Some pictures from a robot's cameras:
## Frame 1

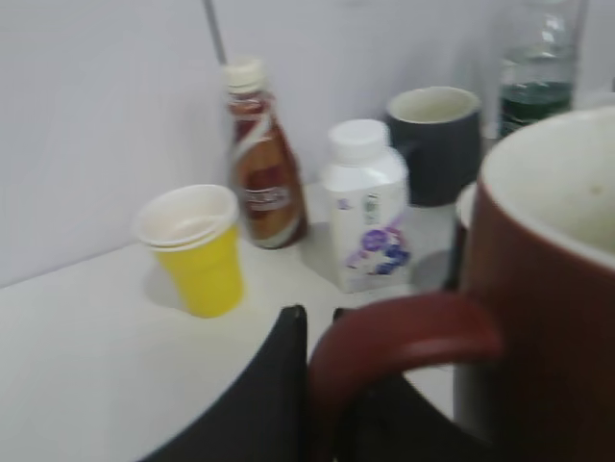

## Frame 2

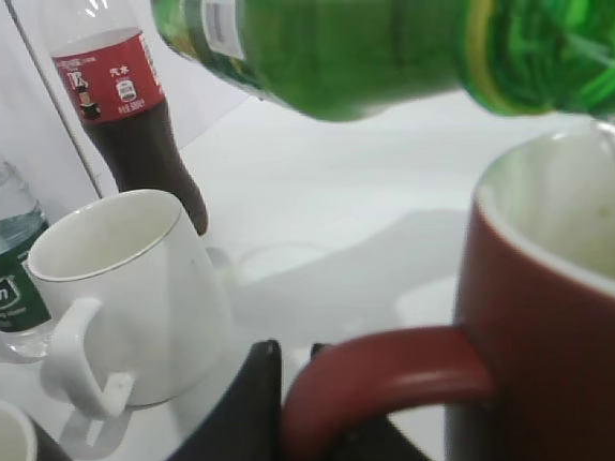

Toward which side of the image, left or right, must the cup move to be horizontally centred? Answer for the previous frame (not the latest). right
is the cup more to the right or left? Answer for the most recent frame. right
